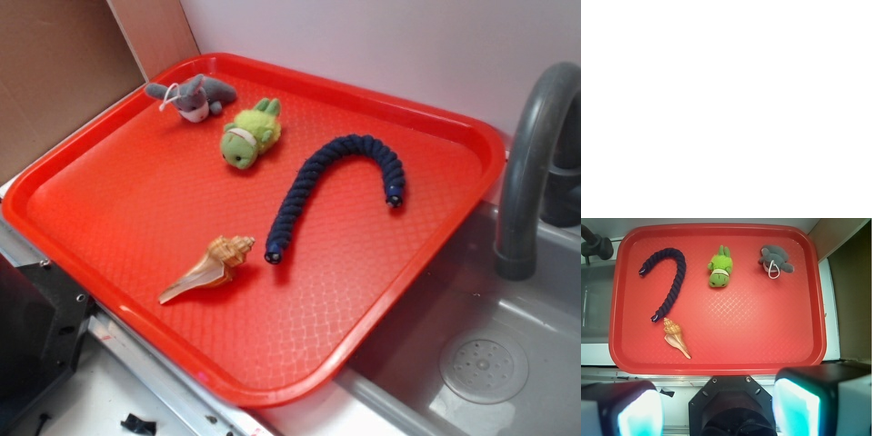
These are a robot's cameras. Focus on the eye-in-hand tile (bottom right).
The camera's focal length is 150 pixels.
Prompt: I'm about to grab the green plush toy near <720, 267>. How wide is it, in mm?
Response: 46 mm

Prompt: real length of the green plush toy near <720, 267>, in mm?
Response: 74 mm

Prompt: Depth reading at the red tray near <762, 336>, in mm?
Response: 285 mm

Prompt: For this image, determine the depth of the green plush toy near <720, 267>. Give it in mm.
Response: 264 mm

